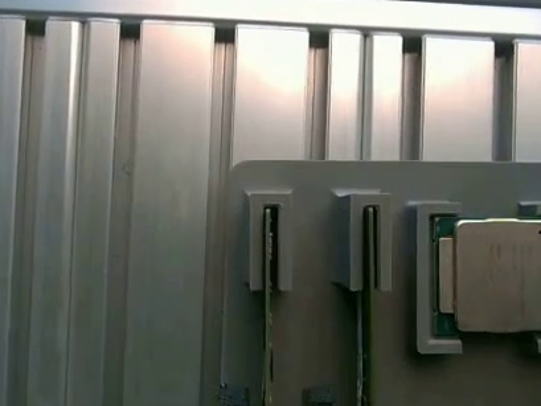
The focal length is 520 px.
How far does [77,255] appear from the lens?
21.0cm

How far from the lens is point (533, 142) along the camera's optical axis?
0.225 m

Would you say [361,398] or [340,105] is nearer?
[361,398]

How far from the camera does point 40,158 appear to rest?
212mm

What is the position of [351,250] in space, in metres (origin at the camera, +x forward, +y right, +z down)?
(0.189, 0.029, 0.017)

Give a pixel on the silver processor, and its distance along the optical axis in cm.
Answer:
(503,275), 20.0 cm

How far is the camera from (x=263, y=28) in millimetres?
220

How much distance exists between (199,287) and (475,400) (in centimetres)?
12.1

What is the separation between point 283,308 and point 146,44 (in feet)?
0.403

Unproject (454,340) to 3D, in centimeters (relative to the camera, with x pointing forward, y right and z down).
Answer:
(20.1, 7.0, 5.3)

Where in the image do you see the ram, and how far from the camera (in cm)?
(267,322), 18.9 cm

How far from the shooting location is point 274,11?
220 millimetres

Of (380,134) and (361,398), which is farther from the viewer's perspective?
(380,134)

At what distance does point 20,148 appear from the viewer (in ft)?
0.693

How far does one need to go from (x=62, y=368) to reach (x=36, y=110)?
0.351ft

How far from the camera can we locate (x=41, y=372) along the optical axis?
8.15 inches

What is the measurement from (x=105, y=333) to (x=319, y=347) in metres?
0.087

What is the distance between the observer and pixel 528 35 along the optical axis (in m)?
0.227
